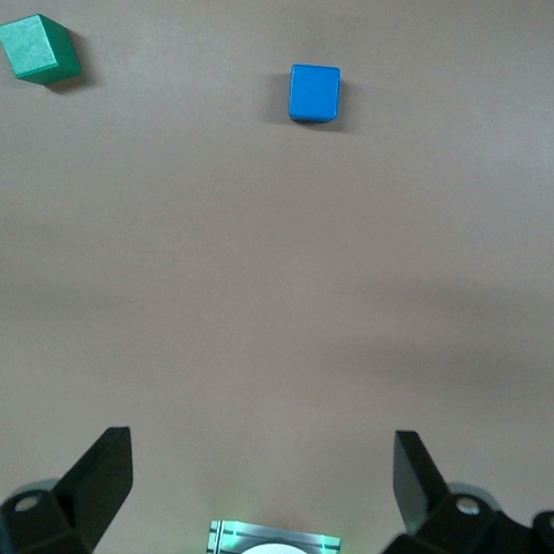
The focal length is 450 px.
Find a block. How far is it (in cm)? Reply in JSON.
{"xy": [38, 49], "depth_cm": 44.4}
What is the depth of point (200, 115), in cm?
50.5
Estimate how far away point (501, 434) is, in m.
0.610
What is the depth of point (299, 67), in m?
0.443
